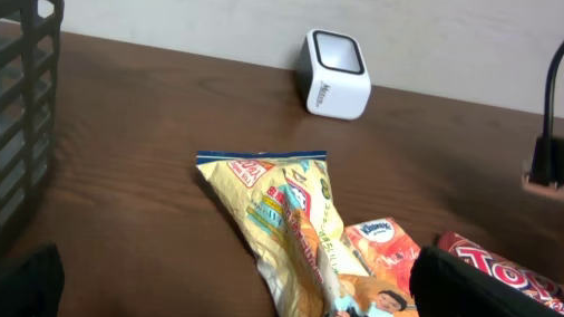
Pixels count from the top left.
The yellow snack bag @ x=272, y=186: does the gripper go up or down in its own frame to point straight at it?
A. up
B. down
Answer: B.
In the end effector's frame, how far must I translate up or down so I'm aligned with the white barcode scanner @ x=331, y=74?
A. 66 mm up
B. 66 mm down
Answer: B.
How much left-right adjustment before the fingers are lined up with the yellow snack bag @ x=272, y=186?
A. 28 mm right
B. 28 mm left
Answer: A.
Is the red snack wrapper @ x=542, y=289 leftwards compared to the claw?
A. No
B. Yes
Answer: A.
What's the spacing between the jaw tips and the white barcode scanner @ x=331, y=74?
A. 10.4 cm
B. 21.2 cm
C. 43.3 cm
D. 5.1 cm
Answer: C.
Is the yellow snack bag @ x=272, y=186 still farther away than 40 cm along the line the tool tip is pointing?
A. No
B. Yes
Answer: A.
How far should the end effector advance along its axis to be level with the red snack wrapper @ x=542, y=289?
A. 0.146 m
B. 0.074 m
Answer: A.
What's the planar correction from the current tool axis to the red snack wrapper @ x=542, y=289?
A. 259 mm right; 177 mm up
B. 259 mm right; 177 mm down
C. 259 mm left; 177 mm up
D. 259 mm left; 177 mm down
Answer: B.
